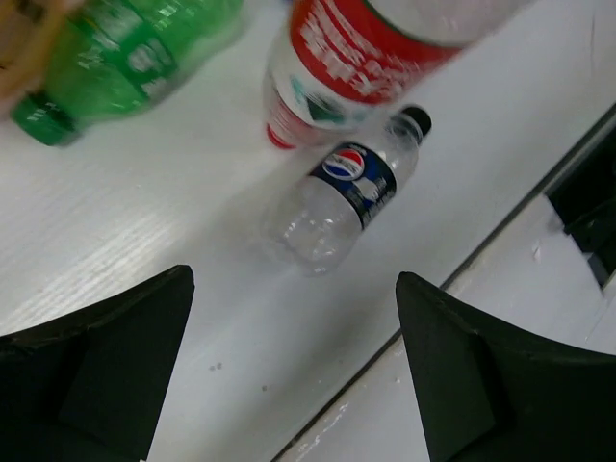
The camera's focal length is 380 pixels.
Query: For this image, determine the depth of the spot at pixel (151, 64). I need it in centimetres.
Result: 22.3 cm
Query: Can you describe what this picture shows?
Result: A gripper with two black fingers is reaching toward a small clear Pepsi bottle on a white surface, with a red-labelled bottle and a green bottle nearby.
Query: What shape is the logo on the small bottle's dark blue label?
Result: Round, like a circle
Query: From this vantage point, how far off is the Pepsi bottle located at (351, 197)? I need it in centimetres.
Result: 23.9 cm
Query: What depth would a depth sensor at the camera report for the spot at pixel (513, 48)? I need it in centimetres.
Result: 35.4 cm
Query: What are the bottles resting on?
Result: A white flat surface
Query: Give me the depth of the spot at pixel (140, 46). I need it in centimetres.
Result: 21.3 cm
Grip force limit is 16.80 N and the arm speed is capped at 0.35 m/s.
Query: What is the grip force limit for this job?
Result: 16.80 N
